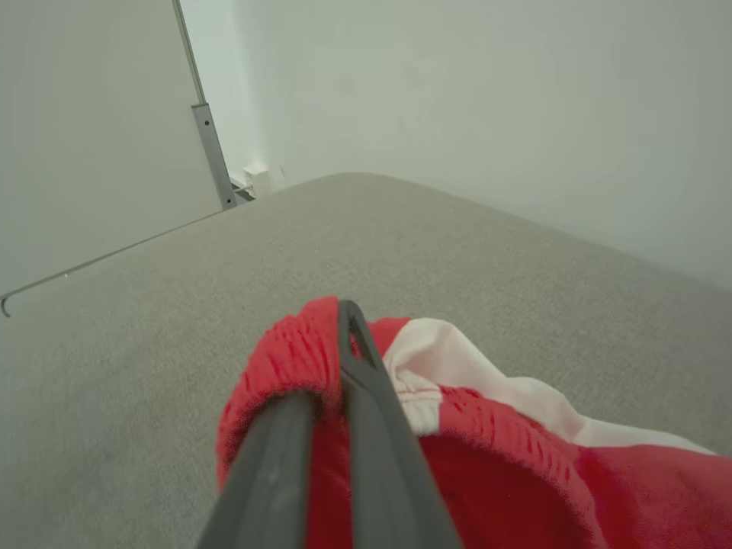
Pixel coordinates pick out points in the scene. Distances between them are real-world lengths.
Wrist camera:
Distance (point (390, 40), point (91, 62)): 64.5 centimeters
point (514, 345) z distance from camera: 22.2 centimeters
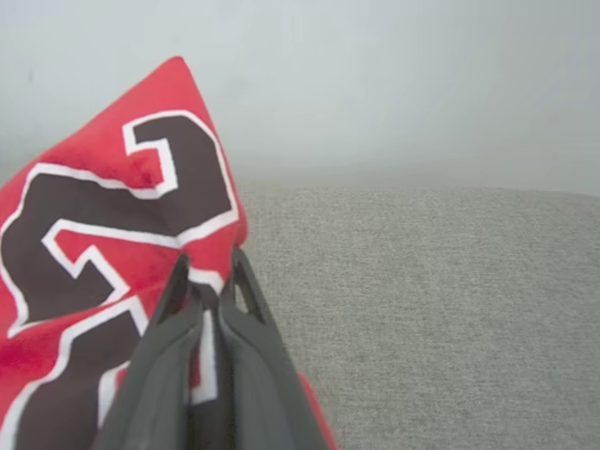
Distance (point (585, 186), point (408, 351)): 34.4 centimeters
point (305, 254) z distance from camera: 22.1 centimeters
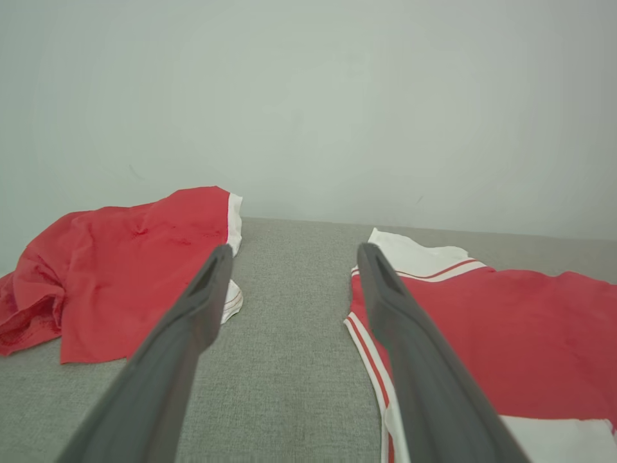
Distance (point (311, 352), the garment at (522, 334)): 19.7 centimeters
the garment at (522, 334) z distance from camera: 28.6 centimeters
